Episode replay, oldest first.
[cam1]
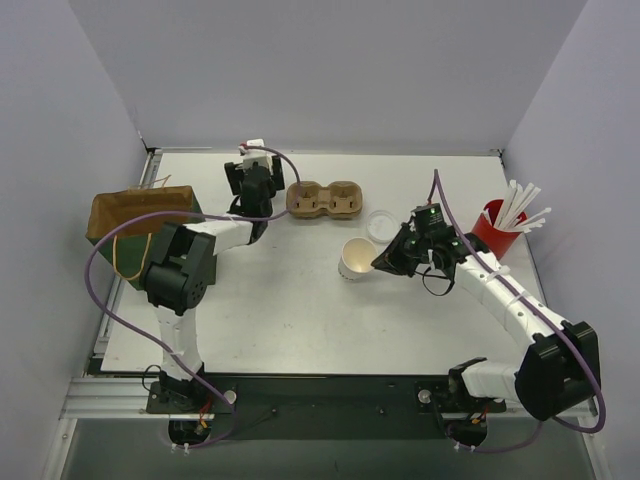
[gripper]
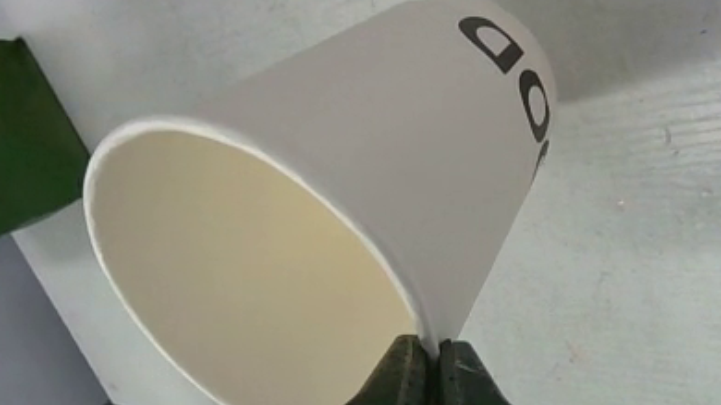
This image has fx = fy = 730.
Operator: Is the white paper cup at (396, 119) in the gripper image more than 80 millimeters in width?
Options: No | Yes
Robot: No
